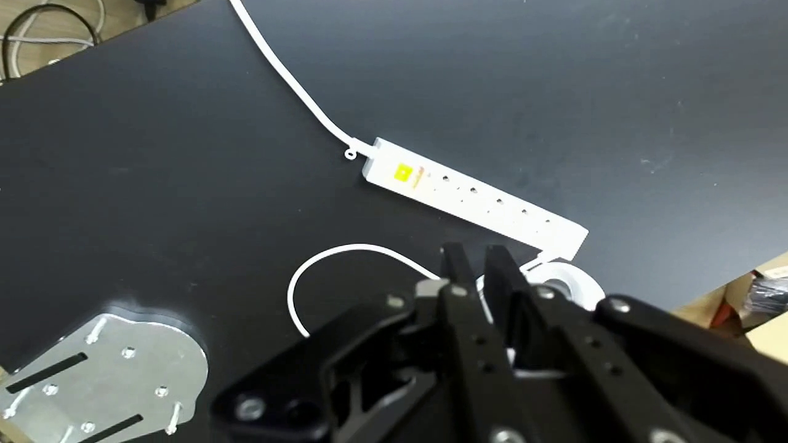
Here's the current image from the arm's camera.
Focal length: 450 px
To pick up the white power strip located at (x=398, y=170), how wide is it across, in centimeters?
5.3cm
